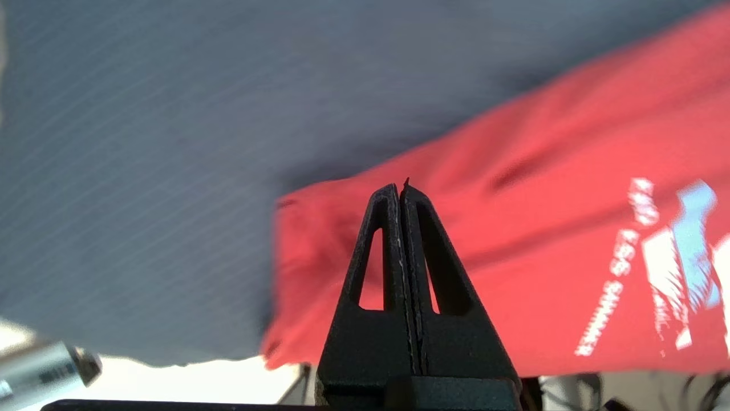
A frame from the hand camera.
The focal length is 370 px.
The range from the camera to point (358, 32) is 188 millimeters.
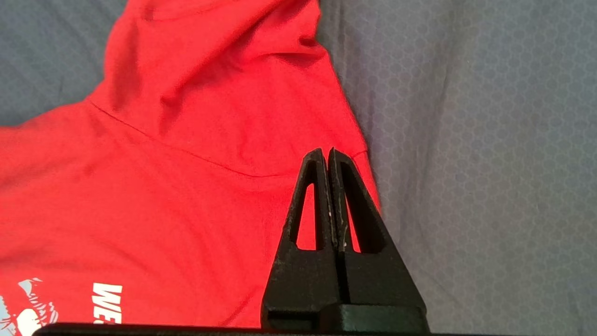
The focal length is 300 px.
The range from the camera to point (231, 135) is 206 millimeters.
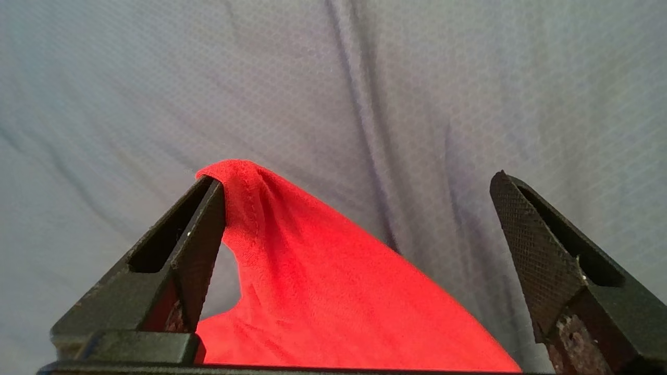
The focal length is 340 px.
The range from the camera to point (476, 89) is 217 millimeters.
